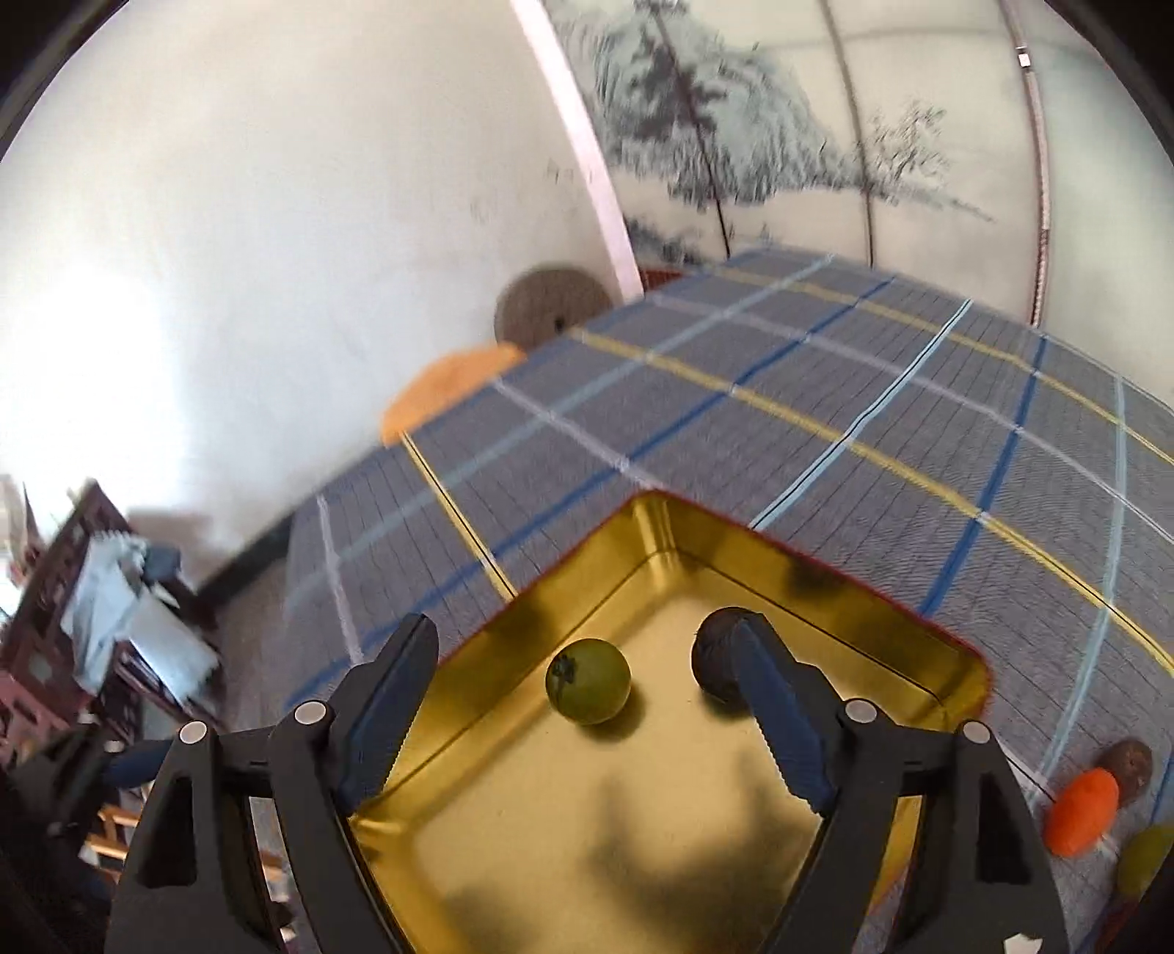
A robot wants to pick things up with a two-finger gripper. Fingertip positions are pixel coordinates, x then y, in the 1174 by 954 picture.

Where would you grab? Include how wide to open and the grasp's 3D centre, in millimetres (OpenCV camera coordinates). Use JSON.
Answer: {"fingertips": [[534, 732], [663, 656]], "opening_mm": 65, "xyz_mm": [6, 85, 180]}

